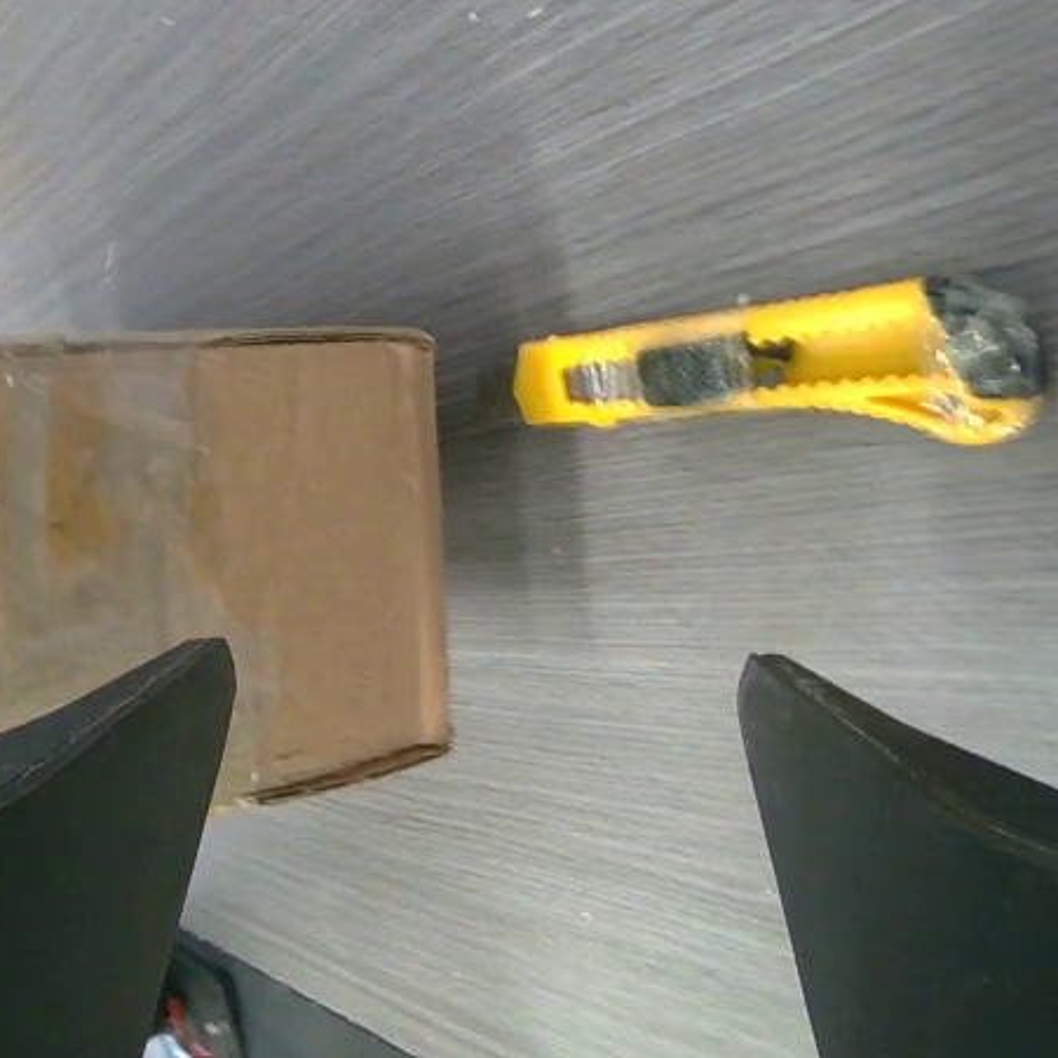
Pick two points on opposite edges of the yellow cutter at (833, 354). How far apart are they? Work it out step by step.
True size ~ 11.5 cm
Endpoints: (535, 340), (1039, 365)
Size in pixels = sqrt((1039 - 535)**2 + (365 - 340)**2) = 505 px
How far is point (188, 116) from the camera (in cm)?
34.2
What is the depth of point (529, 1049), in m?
0.355
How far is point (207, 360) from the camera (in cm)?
20.0
